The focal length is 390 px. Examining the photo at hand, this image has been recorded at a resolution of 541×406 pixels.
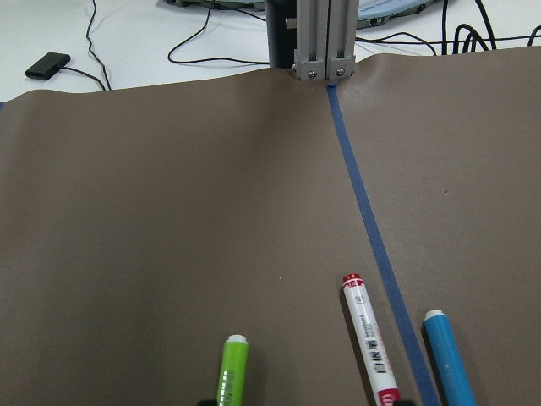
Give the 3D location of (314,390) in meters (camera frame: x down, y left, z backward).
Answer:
(0.121, -0.028, -0.250)

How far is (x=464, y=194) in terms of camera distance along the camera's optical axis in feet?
1.123

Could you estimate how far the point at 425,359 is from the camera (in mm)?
258

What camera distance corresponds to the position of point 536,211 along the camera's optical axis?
32.6 centimetres

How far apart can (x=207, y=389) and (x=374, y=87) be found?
35.8cm

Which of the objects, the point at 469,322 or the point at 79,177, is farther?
the point at 79,177

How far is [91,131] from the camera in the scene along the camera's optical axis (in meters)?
0.433

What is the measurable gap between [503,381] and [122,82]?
0.686 m

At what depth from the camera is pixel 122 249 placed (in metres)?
0.330

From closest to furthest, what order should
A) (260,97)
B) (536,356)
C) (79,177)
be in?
(536,356)
(79,177)
(260,97)

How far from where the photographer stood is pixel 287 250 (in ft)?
1.043

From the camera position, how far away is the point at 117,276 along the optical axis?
31.3 cm

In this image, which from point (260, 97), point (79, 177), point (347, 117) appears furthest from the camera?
point (260, 97)

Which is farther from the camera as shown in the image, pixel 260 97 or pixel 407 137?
pixel 260 97

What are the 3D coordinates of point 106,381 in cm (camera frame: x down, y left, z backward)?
(12.1, 11.0, -26.1)

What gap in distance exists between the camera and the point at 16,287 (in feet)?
1.024

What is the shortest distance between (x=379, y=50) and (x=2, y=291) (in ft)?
2.160

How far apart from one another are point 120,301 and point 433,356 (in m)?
0.228

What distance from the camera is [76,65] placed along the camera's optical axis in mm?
737

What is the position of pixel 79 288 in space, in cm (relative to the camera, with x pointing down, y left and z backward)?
(6.9, 15.1, -30.7)

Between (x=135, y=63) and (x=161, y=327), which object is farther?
(x=135, y=63)

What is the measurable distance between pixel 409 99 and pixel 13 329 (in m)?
0.428

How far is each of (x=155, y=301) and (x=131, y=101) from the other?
26.7 cm
